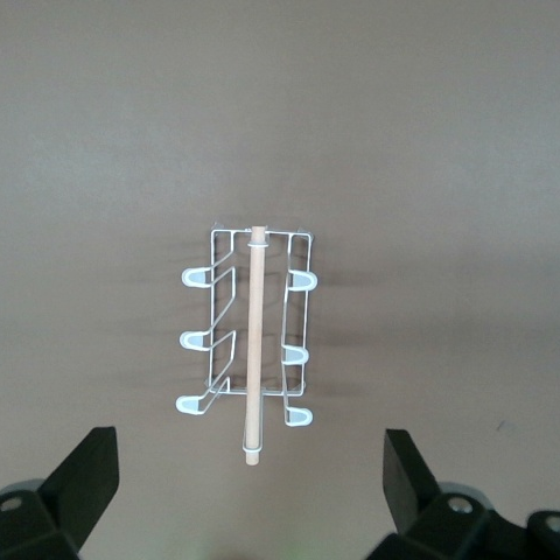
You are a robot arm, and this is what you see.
How big is the sideways gap from the hand to the cup holder at (250, 338), and which way? Roughly is fine. Tell me briefly.
Looks like 2 cm to the left.
Still short of the cup holder at (250, 338) after the jaws advance 60 cm straight ahead?
no
